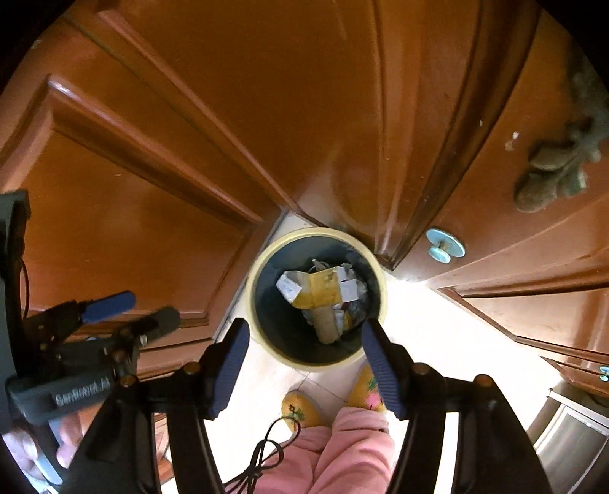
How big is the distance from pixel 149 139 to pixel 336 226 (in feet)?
1.01

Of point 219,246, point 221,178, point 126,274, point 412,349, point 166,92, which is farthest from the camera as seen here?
point 412,349

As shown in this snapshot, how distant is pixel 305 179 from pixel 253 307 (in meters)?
0.24

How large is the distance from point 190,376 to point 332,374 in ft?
1.80

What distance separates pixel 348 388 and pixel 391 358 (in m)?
0.54

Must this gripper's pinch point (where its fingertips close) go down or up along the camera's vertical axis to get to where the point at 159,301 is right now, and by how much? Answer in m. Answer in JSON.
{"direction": "down", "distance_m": 0.036}

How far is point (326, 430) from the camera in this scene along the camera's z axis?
18.62 inches

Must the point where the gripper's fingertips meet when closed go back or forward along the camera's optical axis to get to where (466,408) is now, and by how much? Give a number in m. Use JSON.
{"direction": "back", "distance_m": 0.072}

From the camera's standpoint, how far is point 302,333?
0.50 metres

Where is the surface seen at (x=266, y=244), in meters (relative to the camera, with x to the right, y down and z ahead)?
(-0.101, -0.042, 0.598)

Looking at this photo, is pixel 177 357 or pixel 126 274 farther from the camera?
pixel 177 357

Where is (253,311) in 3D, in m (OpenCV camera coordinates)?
(-0.090, 0.088, 0.393)

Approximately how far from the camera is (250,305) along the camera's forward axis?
38.6 centimetres

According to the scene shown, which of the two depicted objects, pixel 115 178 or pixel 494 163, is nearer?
pixel 494 163

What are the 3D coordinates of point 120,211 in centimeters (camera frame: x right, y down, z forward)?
(-23.3, -6.2, 22.1)

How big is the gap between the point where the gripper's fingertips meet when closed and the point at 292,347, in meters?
0.32

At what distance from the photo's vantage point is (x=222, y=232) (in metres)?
0.44

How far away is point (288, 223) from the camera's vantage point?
1.960 ft

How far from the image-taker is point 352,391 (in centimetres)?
51.4

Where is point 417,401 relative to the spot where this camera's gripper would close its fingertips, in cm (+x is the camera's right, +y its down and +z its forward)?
(3.6, 1.0, -6.9)

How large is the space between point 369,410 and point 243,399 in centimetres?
36.7

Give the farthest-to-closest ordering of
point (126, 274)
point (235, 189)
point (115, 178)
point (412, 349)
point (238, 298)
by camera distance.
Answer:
point (238, 298) → point (412, 349) → point (235, 189) → point (126, 274) → point (115, 178)

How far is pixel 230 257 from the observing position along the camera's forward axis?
0.50 metres

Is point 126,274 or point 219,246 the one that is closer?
point 126,274

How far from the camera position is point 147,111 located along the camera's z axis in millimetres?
176

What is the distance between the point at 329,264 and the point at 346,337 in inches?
6.35

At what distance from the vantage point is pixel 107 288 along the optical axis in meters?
0.24
